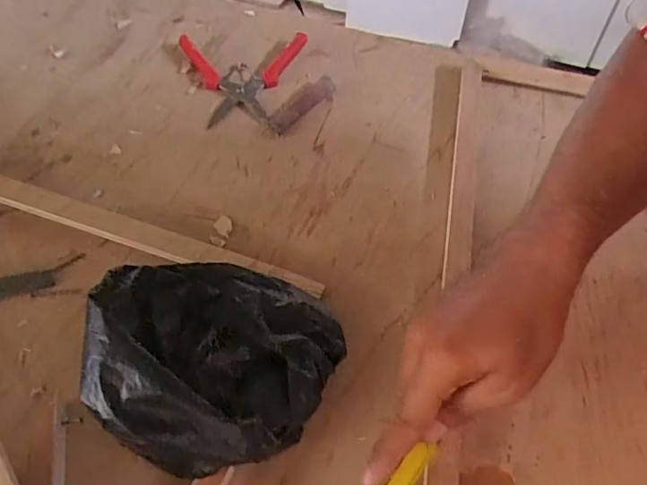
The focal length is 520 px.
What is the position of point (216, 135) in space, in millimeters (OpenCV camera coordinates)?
(-114, -114, 551)

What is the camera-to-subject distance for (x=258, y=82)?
59.1 centimetres

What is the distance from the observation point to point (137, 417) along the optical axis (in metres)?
0.315

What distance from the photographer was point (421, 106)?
605 millimetres

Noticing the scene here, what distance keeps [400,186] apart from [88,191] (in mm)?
311

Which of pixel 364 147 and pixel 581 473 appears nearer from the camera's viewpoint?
pixel 581 473

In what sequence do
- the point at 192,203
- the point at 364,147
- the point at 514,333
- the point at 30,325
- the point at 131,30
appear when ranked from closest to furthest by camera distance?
1. the point at 514,333
2. the point at 30,325
3. the point at 192,203
4. the point at 364,147
5. the point at 131,30

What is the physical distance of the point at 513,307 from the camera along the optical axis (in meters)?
0.306

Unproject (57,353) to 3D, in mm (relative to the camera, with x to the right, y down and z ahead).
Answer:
(-212, 88, 413)

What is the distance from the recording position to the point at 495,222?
1.656 feet

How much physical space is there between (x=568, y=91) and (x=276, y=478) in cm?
54.2

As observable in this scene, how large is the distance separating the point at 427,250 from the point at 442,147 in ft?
0.454

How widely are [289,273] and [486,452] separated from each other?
0.685 feet

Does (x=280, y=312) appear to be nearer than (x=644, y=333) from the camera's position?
Yes

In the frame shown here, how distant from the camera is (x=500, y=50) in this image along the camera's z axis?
179.1 centimetres

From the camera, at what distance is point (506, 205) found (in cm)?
52.1

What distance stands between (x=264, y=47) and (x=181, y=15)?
4.25 inches

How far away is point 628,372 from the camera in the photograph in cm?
42.3

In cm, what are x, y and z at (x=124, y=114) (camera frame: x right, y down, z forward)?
(-22.0, -14.2, 57.2)

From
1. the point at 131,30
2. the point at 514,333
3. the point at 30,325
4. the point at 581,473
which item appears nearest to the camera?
the point at 514,333

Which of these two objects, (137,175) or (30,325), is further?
(137,175)

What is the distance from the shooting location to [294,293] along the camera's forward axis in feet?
1.361

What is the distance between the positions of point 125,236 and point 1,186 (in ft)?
0.421
